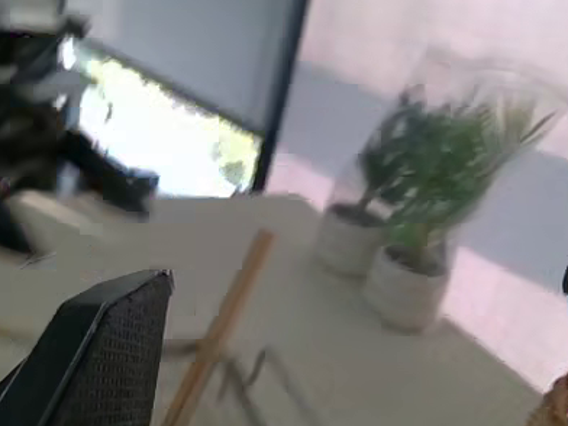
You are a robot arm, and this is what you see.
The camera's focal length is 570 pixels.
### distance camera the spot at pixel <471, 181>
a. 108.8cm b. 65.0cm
b

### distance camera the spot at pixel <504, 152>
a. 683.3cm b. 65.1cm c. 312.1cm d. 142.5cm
b

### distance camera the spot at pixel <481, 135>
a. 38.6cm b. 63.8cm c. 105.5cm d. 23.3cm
b

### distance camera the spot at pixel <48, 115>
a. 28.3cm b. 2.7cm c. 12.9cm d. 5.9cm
a

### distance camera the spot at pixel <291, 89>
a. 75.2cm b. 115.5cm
b

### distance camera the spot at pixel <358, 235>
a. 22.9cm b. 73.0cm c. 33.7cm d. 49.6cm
b

